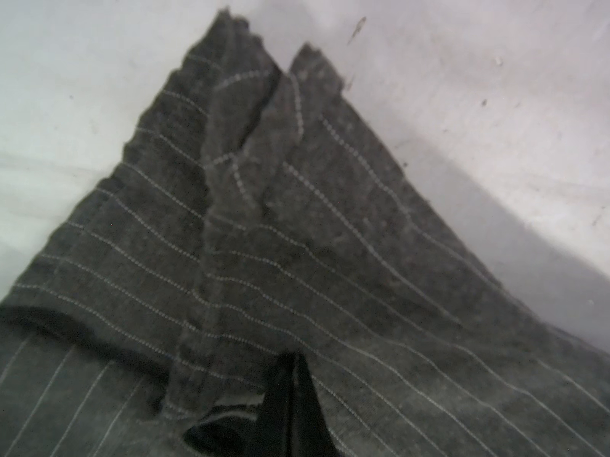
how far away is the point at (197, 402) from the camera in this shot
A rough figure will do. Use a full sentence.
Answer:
Along the camera's viewing axis, the point at (197, 402) is 0.09 metres out.
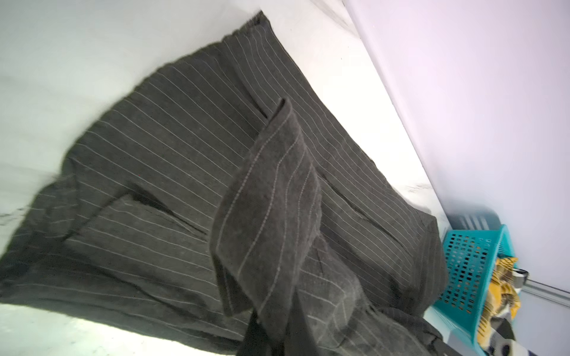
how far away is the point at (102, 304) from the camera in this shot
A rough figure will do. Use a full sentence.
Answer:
Along the camera's viewing axis, the point at (102, 304) is 0.17 metres out.
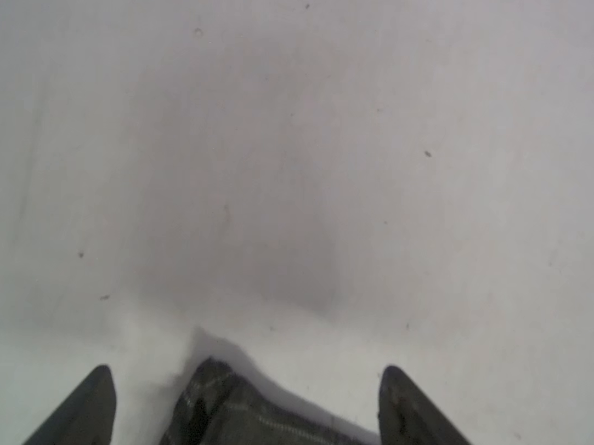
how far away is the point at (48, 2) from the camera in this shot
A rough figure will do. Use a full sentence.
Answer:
Along the camera's viewing axis, the point at (48, 2) is 0.09 metres out.
